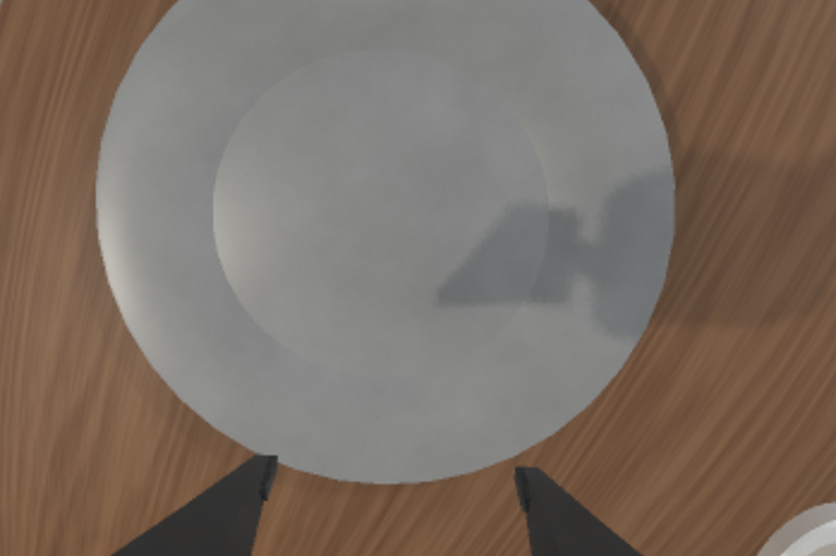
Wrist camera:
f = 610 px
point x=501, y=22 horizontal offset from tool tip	right by 1.6 inches
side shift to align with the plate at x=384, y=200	left by 0.3 inches
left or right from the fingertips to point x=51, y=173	left
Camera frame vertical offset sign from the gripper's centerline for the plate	up
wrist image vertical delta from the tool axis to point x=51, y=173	up by 3.5 inches
